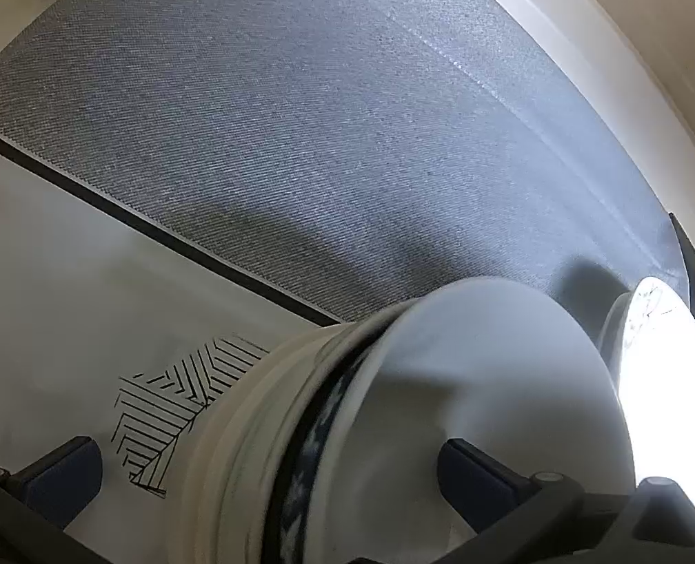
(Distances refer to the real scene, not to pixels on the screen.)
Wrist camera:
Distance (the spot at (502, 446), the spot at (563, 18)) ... 40.5 cm
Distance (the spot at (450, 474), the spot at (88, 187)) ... 13.7 cm
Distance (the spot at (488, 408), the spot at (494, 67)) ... 21.6 cm
